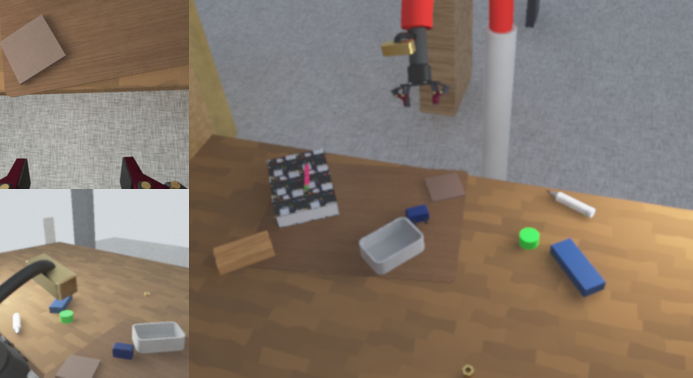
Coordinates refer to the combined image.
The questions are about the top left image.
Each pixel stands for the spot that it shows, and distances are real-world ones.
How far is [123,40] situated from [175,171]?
0.94m

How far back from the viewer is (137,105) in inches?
42.51

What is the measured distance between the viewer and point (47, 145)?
1105 millimetres

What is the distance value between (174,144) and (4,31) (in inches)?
38.09

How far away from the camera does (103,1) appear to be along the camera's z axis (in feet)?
0.86

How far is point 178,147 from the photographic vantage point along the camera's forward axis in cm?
102.0

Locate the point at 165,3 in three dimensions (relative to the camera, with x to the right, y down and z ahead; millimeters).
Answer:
(84, -109, 249)

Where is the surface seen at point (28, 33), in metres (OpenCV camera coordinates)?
(-0.088, -0.081, 0.262)

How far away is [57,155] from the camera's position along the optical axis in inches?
42.83

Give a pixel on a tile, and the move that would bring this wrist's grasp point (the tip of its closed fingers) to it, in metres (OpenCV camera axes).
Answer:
[32, 50], offset (-0.069, -0.106, 0.128)

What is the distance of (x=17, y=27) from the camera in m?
0.27

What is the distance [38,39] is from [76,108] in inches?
34.42

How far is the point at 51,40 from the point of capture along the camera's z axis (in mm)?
256

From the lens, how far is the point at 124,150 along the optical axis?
104.9 centimetres
